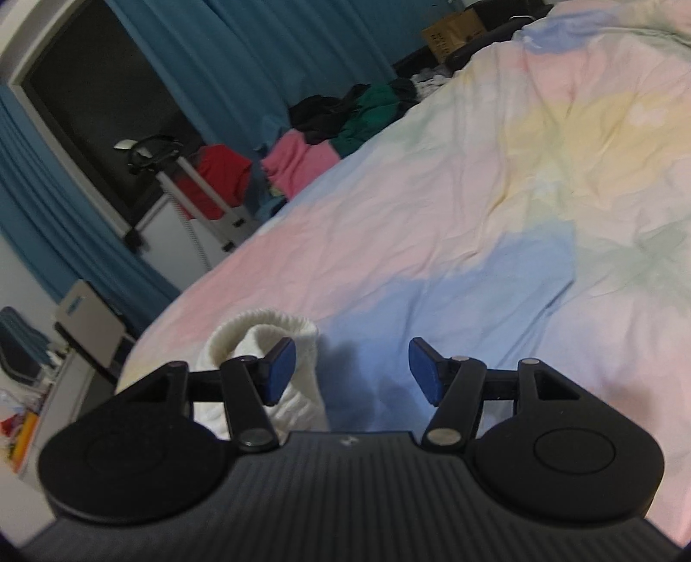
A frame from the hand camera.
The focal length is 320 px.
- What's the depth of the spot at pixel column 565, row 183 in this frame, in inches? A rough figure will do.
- 11 in.
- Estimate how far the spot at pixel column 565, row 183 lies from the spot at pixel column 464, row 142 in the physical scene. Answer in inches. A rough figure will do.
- 8 in.
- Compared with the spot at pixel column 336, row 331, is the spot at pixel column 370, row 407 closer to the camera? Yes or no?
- Yes.
